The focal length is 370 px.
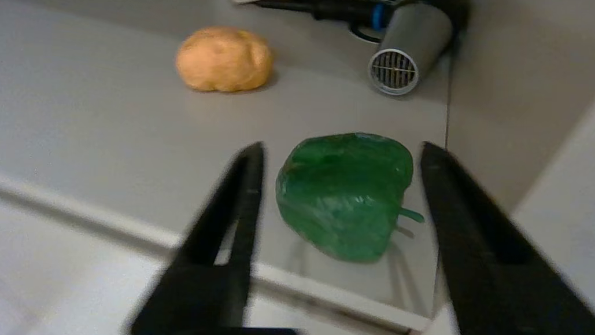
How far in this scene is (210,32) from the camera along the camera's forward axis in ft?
1.03

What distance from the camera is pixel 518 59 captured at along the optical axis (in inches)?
6.64

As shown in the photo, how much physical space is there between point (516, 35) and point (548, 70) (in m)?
0.06

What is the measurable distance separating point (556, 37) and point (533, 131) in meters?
0.04

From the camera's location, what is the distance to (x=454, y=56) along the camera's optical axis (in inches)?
14.56

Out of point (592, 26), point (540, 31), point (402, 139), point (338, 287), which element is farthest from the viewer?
point (402, 139)

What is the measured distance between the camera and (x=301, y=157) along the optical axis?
19.7 centimetres

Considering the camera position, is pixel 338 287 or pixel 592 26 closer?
pixel 592 26

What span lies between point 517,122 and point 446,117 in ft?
0.57

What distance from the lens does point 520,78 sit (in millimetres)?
160

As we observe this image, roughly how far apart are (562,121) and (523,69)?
6.0 centimetres

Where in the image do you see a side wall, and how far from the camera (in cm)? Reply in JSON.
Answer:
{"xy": [518, 70], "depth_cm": 16.5}

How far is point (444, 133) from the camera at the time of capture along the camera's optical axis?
11.99 inches

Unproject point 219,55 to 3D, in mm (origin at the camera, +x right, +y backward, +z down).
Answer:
(-63, -306, -92)

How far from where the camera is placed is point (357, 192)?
0.573 feet

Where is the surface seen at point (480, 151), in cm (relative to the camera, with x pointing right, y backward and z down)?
(9.9, -19.5, -0.8)

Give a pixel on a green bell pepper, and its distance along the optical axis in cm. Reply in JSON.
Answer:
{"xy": [345, 194], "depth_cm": 17.6}

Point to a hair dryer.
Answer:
[412,50]

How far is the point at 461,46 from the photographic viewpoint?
35.1 centimetres

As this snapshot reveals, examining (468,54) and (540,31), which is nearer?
(540,31)
